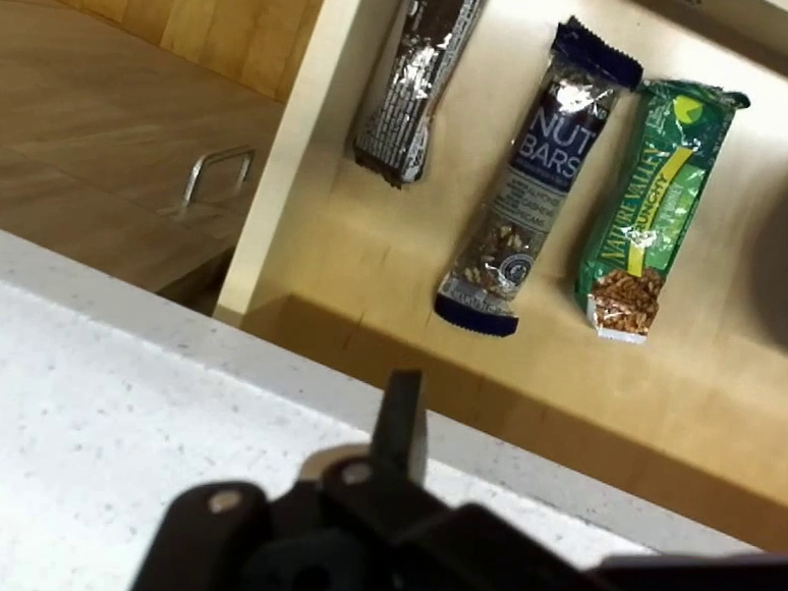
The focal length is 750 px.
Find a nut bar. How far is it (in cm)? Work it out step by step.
Pixel: (595, 71)
Edges: (473, 330), (603, 43)
Size in the image = √((603 − 473)² + (330 − 43)²) = 315 px
Real size ≈ 15.6 cm
Depth = focal length × real size ÷ size in the image = 750 × 15.6 ÷ 315 = 37.1 cm
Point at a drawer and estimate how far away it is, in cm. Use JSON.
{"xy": [676, 415], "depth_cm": 41.5}
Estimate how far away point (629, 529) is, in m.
0.267
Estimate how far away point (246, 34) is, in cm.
104.9
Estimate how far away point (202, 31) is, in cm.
105.2
